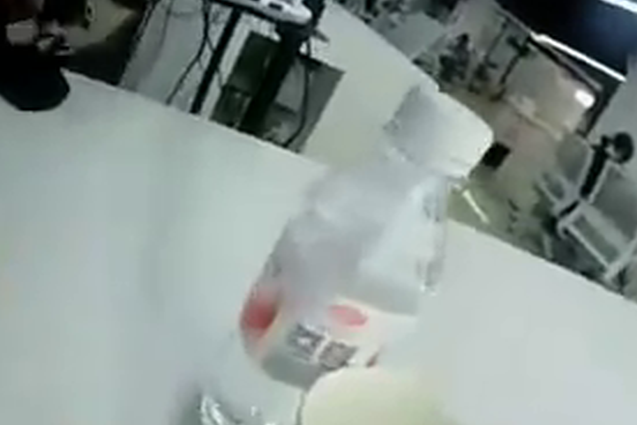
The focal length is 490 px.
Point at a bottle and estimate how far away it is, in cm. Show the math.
Location: (354, 266)
Edges: (279, 238), (413, 315)
Size in pixels = sqrt((413 - 279)^2 + (315 - 238)^2) = 155 px
Physical size: about 5.3 cm
Depth = focal length * physical size / size in pixels = 490 * 5.3 / 155 = 16.8 cm
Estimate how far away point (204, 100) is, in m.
1.606
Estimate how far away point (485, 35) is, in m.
4.631
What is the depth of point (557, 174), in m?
3.154
